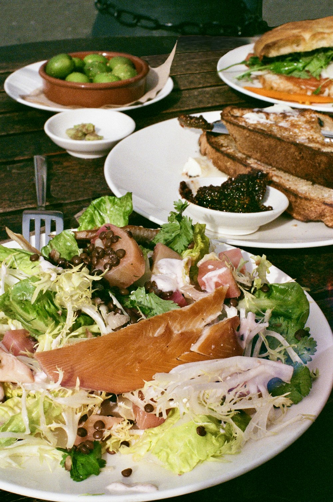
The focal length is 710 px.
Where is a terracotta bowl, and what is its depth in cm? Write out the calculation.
Pixel: (96, 89)
Edge pixels: (43, 90), (145, 81)
Size in pixels = sqrt((145 - 43)**2 + (90 - 81)**2) = 102 px
True size ~ 11.4 cm
Depth = focal length * true size / size in pixels = 710 * 11.4 / 102 = 79.4 cm
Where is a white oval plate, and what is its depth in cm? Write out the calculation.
Pixel: (35, 82)
Edge pixels: (3, 84), (165, 96)
Size in pixels = sqrt((165 - 3)**2 + (96 - 84)**2) = 162 px
True size ~ 19.5 cm
Depth = focal length * true size / size in pixels = 710 * 19.5 / 162 = 85.5 cm
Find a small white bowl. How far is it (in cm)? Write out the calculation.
Pixel: (234, 218)
Edge pixels: (186, 208), (280, 213)
Size in pixels = sqrt((280 - 186)**2 + (213 - 208)**2) = 94 px
True size ~ 7.6 cm
Depth = focal length * true size / size in pixels = 710 * 7.6 / 94 = 57.4 cm
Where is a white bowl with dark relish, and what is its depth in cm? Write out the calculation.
Pixel: (238, 203)
Edge pixels: (181, 197), (282, 211)
Size in pixels = sqrt((282 - 181)**2 + (211 - 197)**2) = 102 px
True size ~ 8.3 cm
Depth = focal length * true size / size in pixels = 710 * 8.3 / 102 = 57.8 cm
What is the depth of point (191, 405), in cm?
41.2
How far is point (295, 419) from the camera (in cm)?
40.1
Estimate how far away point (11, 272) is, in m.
0.464
